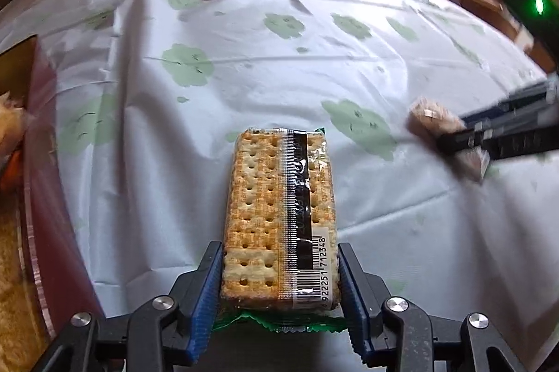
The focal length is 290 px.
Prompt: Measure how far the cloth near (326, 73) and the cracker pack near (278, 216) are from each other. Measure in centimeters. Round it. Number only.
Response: 17

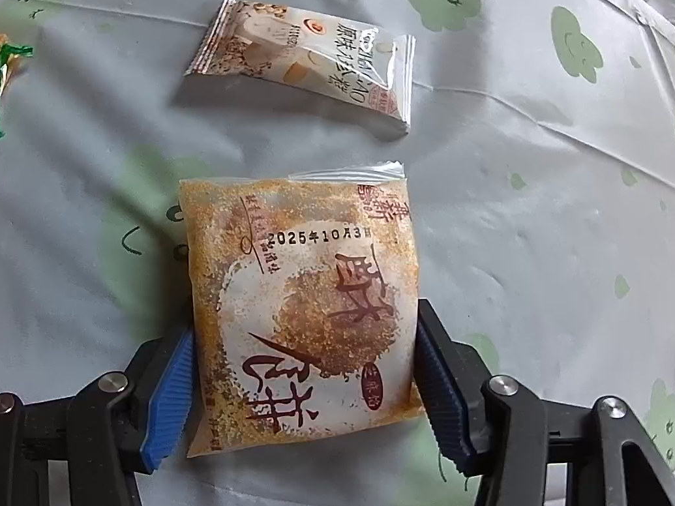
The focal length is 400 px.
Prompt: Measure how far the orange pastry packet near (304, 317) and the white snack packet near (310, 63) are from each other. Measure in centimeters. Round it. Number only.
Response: 9

